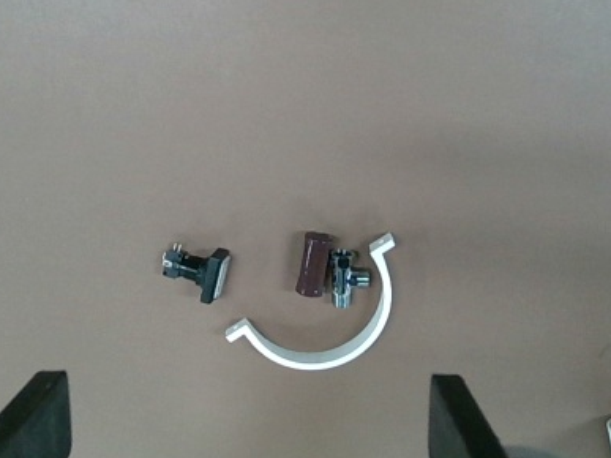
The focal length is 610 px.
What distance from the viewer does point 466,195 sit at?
24.59 inches

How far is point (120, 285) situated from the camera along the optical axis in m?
0.642

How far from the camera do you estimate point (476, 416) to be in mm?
135

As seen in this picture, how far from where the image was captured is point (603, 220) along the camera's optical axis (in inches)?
25.05

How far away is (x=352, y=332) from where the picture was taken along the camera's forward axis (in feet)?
2.180

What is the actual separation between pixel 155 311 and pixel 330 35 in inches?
13.28

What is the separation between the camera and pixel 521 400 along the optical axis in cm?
69.3

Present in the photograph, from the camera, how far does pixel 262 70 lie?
0.584m

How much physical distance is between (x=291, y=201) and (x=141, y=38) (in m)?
0.217

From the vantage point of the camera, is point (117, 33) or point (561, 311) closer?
point (117, 33)

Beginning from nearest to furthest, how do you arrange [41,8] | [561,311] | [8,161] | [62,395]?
1. [62,395]
2. [41,8]
3. [8,161]
4. [561,311]

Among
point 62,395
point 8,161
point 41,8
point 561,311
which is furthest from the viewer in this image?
point 561,311

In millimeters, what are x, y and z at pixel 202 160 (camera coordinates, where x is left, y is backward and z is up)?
(103, -607, 69)

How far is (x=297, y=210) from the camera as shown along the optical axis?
2.050 ft

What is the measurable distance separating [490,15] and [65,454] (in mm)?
548

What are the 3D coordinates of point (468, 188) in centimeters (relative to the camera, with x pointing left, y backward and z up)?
(-16.4, -62.3, 4.2)

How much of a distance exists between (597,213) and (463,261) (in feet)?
0.475

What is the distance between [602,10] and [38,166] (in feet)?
1.882

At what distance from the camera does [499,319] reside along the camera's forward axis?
0.665 metres

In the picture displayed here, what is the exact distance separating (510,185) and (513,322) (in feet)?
0.493

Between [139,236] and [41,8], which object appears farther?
[139,236]

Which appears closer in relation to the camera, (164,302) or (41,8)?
(41,8)

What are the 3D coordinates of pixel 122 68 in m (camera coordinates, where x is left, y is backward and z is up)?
(0.178, -0.579, 0.156)
